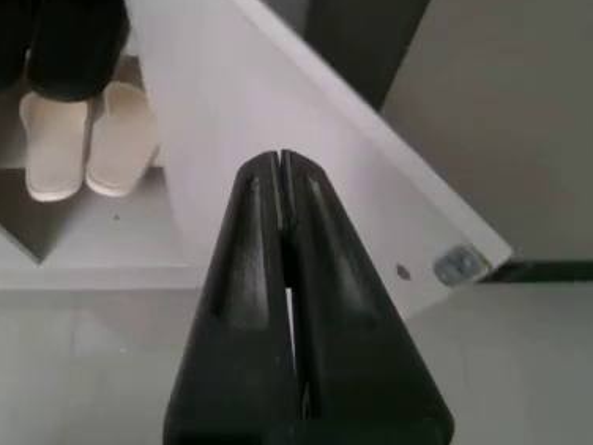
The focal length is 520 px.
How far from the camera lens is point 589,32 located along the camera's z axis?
0.408m

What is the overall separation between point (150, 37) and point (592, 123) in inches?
17.39

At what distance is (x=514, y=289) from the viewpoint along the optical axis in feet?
3.717

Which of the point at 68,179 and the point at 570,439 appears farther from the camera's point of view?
the point at 570,439

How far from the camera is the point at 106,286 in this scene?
99.8 centimetres

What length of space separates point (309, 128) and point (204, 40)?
0.092 meters

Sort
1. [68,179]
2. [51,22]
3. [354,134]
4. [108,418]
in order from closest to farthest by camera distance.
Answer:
[354,134]
[51,22]
[68,179]
[108,418]

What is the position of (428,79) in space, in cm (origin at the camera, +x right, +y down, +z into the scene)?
(10.6, -11.7, 42.9)

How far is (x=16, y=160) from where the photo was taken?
66.8 cm

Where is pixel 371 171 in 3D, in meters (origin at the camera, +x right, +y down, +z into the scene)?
(0.031, -0.022, 0.225)

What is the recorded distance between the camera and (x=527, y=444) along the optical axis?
40.80 inches

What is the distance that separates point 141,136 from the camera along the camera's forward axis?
0.682m

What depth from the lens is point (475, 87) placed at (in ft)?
1.486

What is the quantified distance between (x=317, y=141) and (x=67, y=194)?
0.511 meters

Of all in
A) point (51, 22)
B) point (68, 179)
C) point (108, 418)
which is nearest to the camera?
point (51, 22)

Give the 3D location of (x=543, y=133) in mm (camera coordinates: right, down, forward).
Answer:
(250, -92, 552)

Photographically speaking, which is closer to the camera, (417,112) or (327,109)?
(327,109)

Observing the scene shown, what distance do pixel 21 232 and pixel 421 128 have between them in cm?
69.9

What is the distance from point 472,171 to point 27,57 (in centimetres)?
48.7

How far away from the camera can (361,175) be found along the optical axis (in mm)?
233

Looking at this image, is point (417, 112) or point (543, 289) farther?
point (543, 289)

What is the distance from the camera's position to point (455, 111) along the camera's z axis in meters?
0.485

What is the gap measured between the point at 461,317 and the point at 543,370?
0.587 ft
